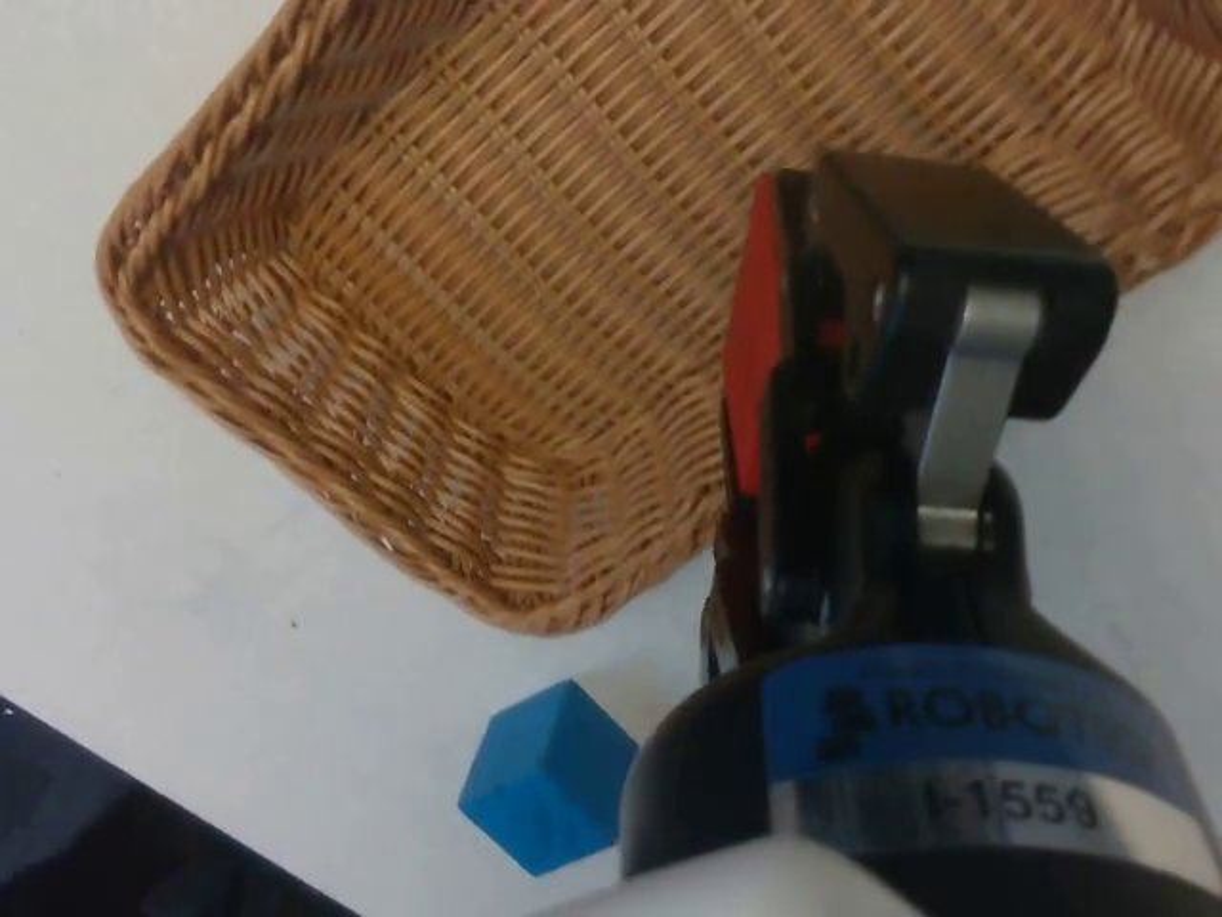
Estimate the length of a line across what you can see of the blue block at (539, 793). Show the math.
True span ~ 6.8 cm
Edges: (494, 839), (613, 720)
Span in pixels = sqrt((613 - 494)**2 + (839 - 720)**2) = 168 px
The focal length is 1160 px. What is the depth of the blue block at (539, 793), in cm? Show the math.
Depth = focal length * true span / span in pixels = 1160 * 6.8 / 168 = 47.0 cm
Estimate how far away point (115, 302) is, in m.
0.346
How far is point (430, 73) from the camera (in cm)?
34.1
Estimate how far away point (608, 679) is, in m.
0.486
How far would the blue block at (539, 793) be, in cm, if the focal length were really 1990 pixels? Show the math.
Depth = focal length * true span / span in pixels = 1990 * 6.8 / 168 = 80.5 cm
